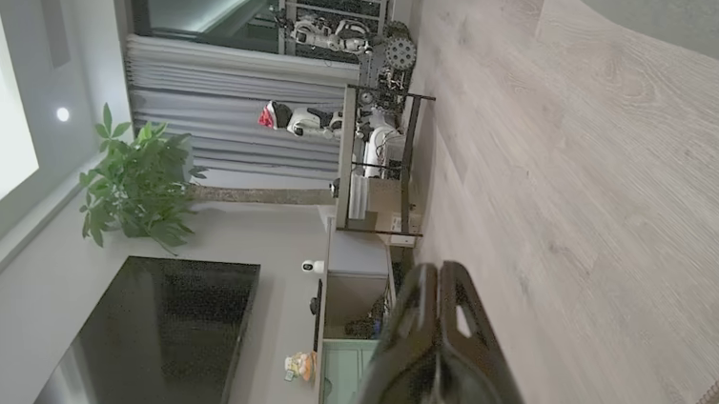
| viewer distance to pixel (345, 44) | 3.47 metres |
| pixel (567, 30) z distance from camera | 1.06 metres |
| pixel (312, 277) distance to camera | 3.02 metres |
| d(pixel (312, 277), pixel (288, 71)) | 1.87 metres |
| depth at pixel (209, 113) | 4.26 metres |
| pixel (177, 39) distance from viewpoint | 4.28 metres |
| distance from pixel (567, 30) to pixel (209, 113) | 3.66 metres |
